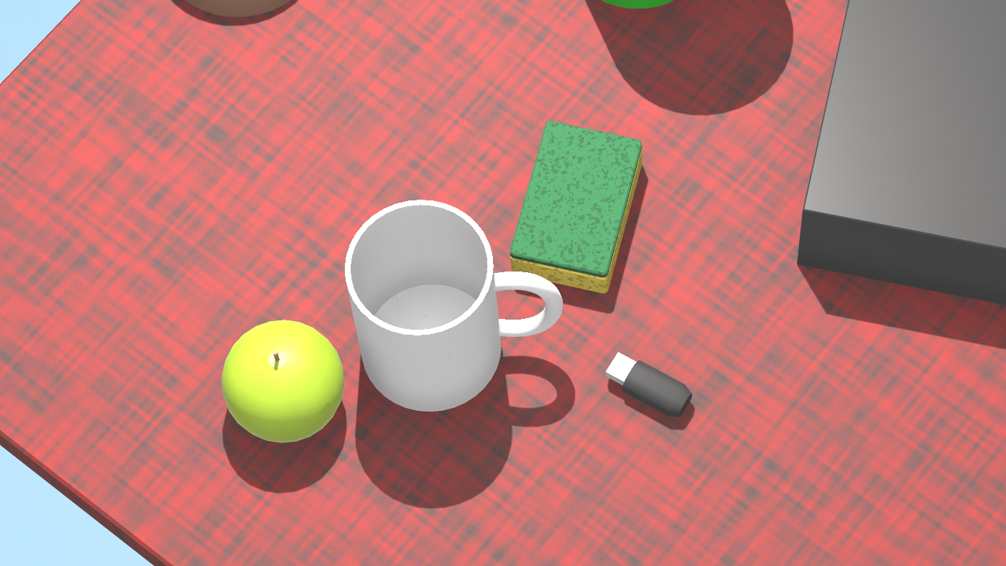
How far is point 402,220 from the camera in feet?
5.824

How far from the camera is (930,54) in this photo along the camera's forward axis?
182.7cm

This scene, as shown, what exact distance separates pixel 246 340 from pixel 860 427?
350 mm

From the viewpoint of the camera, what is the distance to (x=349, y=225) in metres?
1.880

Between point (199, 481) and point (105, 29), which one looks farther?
point (105, 29)

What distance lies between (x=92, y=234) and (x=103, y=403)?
0.353 feet

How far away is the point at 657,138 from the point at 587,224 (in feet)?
0.281

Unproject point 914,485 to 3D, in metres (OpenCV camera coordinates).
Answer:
(0.231, 0.113, 1.800)

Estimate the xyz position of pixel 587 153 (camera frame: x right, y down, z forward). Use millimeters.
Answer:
(49, -75, 1860)

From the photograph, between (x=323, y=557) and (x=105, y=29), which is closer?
(x=323, y=557)

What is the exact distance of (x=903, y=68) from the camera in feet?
5.984

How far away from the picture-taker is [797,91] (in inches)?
74.96

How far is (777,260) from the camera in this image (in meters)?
1.859

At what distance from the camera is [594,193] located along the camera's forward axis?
1.849 meters

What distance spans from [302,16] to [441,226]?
220mm

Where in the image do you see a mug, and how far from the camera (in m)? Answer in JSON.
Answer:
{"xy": [428, 289], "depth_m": 1.856}

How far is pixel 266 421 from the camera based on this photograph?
1781 mm
